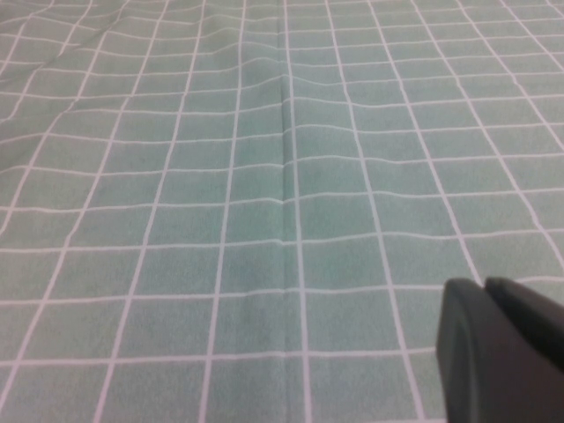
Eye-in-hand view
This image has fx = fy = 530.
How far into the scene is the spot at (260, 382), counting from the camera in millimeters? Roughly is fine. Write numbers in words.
two hundred forty-three millimetres
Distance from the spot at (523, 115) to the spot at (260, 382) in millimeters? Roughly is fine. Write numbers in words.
two hundred eighty-seven millimetres
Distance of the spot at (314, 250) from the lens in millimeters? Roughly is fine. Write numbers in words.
three hundred four millimetres
